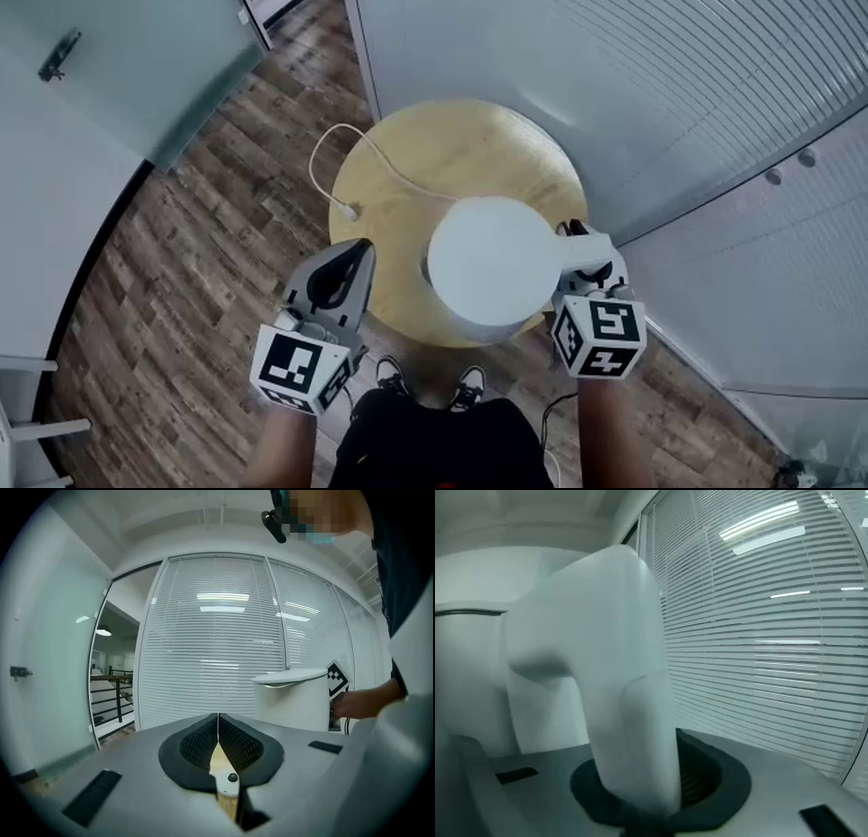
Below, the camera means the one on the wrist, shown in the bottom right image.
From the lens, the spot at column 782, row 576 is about ten inches away.
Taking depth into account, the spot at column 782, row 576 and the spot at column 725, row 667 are fourteen inches apart.
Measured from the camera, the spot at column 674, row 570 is twenty-five inches away.
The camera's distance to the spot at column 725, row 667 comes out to eighteen inches.
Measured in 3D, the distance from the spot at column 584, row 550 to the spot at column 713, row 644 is eighty-seven inches.
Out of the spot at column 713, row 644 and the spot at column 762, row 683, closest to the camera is the spot at column 762, row 683.
